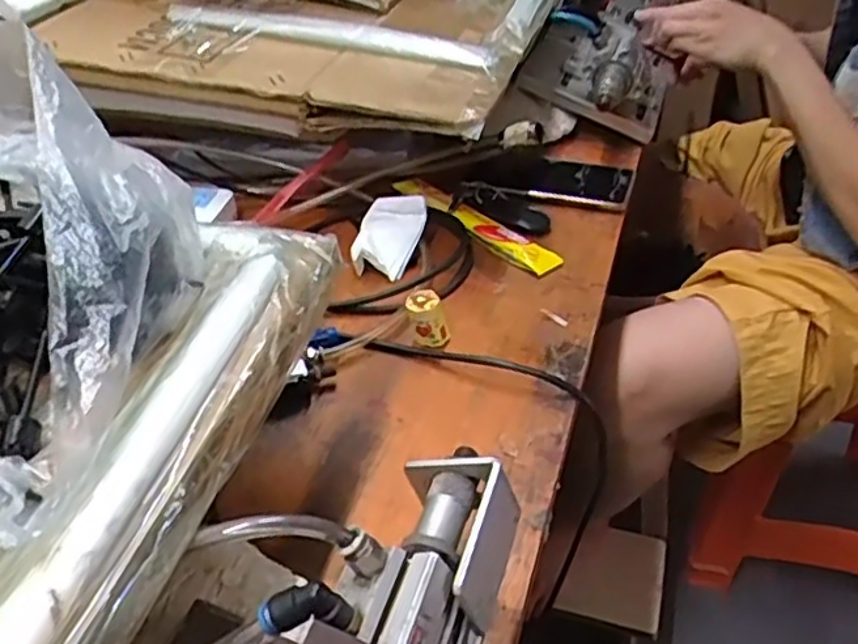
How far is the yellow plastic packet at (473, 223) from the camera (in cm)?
72.0
